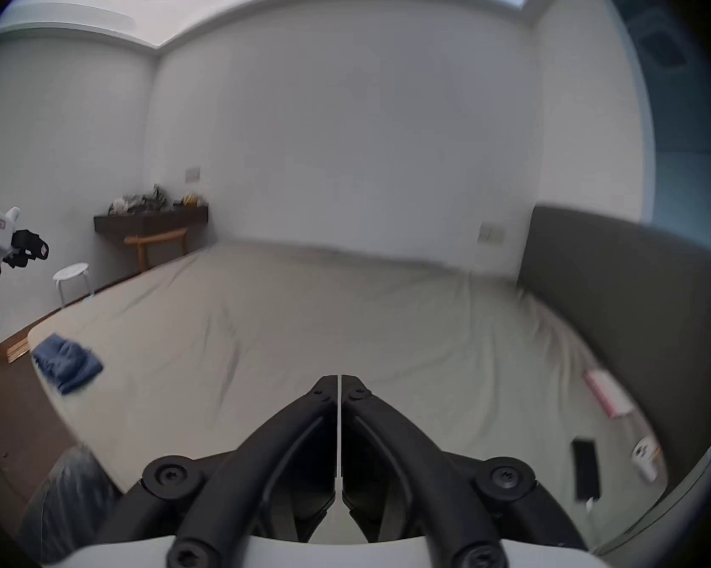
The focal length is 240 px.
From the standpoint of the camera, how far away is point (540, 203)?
1.15 meters

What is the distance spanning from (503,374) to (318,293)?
27.12 inches

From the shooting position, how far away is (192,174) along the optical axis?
58.66 inches

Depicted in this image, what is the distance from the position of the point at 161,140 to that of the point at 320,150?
5.260ft

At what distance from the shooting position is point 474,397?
1.572 ft

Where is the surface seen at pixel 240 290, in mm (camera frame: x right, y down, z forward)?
(-439, 26, 856)

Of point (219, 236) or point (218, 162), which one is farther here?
point (219, 236)

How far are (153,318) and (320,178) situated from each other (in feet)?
3.88

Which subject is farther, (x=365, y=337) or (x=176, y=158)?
(x=176, y=158)

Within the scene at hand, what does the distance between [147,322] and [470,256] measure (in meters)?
1.61

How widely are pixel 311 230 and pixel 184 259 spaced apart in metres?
0.79

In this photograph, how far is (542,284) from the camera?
40.94 inches

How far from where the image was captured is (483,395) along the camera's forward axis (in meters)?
0.49

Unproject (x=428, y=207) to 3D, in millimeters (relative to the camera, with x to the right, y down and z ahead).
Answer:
(433, -446, 1327)

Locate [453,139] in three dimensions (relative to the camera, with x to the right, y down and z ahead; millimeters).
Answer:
(580, -829, 1163)

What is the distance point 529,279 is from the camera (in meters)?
1.17

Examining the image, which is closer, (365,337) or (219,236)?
(365,337)

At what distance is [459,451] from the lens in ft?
1.14

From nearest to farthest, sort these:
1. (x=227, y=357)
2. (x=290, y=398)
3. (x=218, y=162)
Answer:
(x=290, y=398), (x=227, y=357), (x=218, y=162)

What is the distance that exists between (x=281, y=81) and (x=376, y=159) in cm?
88.0

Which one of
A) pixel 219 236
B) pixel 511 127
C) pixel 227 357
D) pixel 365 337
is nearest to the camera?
pixel 227 357

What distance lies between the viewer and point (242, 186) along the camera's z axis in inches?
57.75

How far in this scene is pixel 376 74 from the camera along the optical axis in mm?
1089
